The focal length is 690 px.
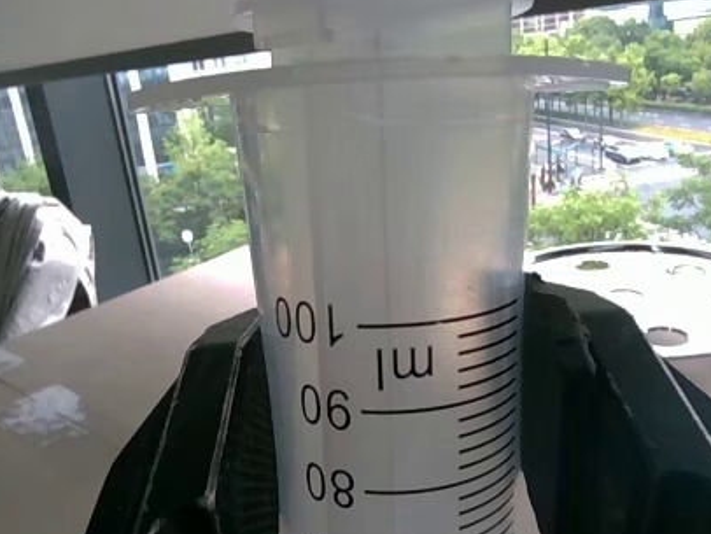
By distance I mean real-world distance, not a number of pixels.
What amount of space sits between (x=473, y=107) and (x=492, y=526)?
5.2 cm

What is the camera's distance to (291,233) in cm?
7.7

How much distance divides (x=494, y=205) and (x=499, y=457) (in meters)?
0.03

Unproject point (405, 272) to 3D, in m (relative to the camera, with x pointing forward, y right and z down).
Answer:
(0.075, 0.005, 0.001)

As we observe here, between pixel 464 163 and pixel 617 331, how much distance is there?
2.5cm

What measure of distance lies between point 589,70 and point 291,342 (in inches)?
1.75

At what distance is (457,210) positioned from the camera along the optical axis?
0.245ft

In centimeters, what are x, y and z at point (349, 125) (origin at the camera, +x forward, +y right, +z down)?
(7.2, -0.1, -1.5)

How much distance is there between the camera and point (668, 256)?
0.52m

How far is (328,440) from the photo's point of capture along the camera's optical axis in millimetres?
81

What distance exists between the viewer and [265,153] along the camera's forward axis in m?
0.08

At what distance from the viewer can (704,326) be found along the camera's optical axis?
1.345 feet

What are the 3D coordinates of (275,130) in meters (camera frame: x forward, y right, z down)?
(0.075, -0.009, -0.015)

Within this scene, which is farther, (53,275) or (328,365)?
(53,275)

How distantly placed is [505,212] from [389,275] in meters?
0.01

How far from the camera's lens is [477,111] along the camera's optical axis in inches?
2.89

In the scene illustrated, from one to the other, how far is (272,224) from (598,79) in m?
0.04

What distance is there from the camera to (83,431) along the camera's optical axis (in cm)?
44.1

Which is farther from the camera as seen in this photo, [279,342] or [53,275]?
[53,275]

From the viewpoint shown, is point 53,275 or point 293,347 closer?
point 293,347

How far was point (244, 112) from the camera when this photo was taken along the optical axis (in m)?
0.08
